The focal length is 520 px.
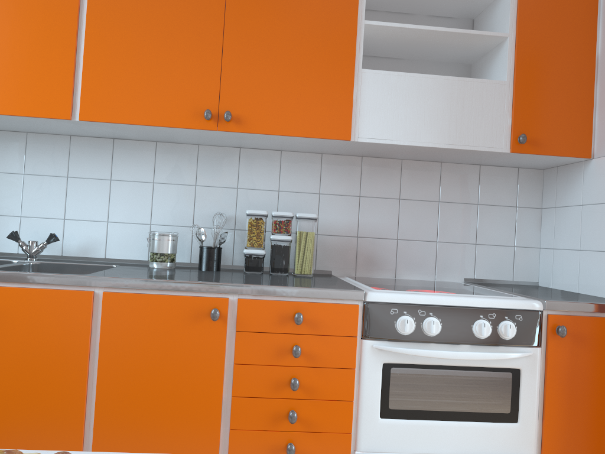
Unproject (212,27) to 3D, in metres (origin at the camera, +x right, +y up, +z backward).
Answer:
(-0.29, 0.74, -2.01)

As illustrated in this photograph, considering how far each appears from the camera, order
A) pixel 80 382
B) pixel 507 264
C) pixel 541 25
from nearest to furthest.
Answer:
pixel 80 382, pixel 541 25, pixel 507 264

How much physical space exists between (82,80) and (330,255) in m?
1.26

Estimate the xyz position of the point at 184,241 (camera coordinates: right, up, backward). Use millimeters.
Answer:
(-459, -91, -2341)

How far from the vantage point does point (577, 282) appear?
2.17 meters

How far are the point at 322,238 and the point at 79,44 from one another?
4.18 feet

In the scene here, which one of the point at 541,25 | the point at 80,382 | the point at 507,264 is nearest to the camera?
the point at 80,382

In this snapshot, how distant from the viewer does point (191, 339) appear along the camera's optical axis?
1.67 m

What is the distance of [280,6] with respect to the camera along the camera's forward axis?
2.03 metres

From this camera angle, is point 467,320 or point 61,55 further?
point 61,55

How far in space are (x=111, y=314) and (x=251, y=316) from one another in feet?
1.46

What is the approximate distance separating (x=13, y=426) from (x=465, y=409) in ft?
4.75

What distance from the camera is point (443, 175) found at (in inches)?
96.0

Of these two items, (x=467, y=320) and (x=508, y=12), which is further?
(x=508, y=12)

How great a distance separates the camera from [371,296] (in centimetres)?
172

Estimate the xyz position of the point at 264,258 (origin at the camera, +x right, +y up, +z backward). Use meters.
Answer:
(-0.09, -0.15, -2.16)

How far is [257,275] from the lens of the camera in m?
2.05

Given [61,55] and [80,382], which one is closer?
[80,382]

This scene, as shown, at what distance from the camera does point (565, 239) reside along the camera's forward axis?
2.27 m

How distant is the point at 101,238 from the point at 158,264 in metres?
0.37

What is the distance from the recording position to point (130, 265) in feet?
7.26

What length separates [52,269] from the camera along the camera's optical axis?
2128 mm

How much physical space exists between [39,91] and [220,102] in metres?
0.67
